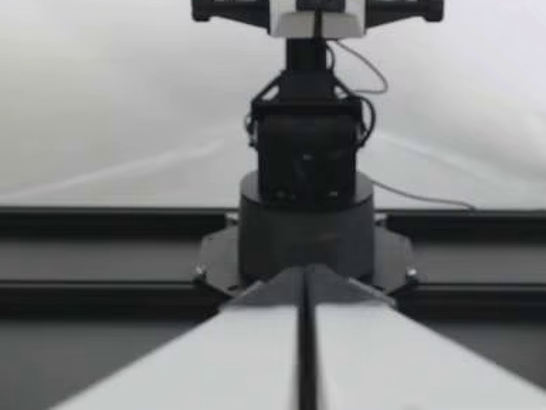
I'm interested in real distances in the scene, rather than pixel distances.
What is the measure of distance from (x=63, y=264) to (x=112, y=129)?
161mm

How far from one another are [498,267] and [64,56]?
0.470 m

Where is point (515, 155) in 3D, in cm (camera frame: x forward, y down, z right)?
(94.8, -5.3, 25.6)

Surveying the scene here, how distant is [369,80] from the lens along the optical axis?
3.027 ft

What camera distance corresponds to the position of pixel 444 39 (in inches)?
35.38

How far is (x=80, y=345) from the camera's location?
73.8 cm

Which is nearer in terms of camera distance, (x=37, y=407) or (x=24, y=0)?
(x=37, y=407)

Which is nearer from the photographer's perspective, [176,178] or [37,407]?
[37,407]

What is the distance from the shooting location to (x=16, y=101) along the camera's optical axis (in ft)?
3.068

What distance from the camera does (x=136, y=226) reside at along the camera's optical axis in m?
0.921

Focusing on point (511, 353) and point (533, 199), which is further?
point (533, 199)

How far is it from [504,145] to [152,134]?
1.203ft

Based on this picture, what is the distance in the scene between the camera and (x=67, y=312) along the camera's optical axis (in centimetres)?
78.3

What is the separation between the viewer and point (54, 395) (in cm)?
67.9

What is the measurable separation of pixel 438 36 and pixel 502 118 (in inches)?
4.41

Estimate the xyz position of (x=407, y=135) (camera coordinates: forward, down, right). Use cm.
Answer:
(94.3, -7.3, 14.0)

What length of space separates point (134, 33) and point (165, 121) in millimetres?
94

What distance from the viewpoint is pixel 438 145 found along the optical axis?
3.107 ft

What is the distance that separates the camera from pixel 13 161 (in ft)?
3.162

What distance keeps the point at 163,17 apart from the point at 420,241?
13.08 inches

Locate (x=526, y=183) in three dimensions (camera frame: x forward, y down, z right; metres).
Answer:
(0.959, -0.023, 0.271)
